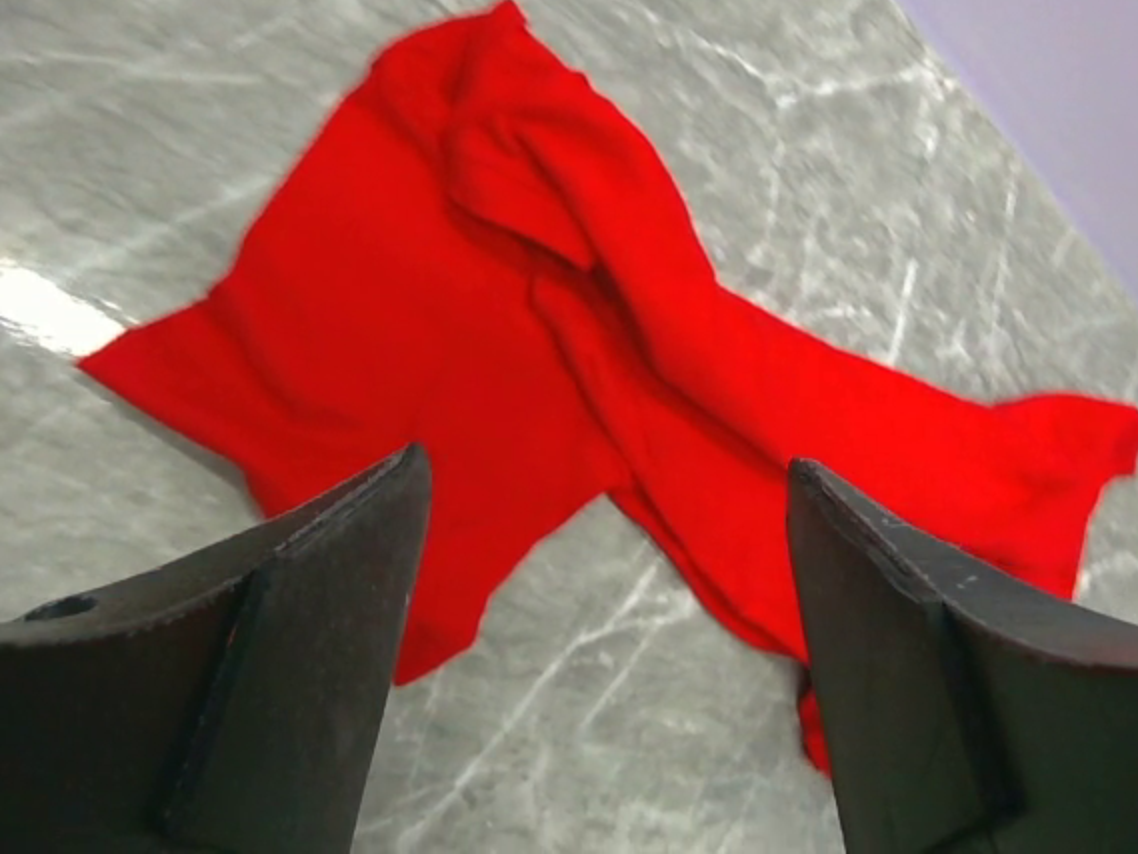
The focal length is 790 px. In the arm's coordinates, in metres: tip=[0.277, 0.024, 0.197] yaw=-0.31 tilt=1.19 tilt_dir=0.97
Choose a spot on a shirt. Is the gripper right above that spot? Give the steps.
Shirt: pixel (581, 295)
Going straight down, the gripper lands at: (343, 506)
Error right in the picture ≈ 0.089 m
Error up in the picture ≈ 0.095 m
Picture right, in the arm's axes = (cos(yaw), sin(yaw)) = (cos(-0.31), sin(-0.31)) = (0.952, -0.305)
Picture up, in the arm's axes = (-sin(yaw), cos(yaw)) = (0.305, 0.952)
Move = error right × picture right + error up × picture up = 0.089 × (0.952, -0.305) + 0.095 × (0.305, 0.952) = (0.114, 0.063) m
New position = tip + move = (0.277, 0.024) + (0.114, 0.063) = (0.391, 0.087) m
Distance to move = √(0.114² + 0.063²) = 0.130 m
Lined up (within 0.02 m)? 0.130 ≥ 0.02, so no
